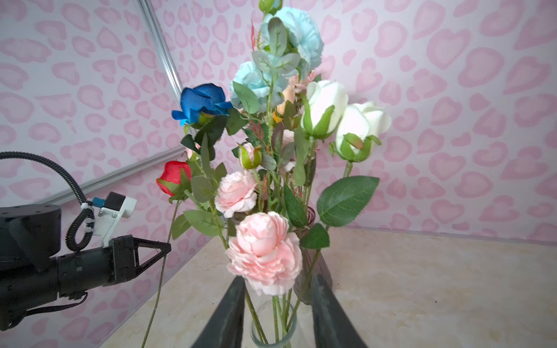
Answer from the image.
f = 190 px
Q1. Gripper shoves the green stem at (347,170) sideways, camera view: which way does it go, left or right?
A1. right

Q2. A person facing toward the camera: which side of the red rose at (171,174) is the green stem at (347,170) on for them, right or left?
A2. left

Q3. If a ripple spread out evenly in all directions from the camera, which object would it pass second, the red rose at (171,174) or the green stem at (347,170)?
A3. the red rose

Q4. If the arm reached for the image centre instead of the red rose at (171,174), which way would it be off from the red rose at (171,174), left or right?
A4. right

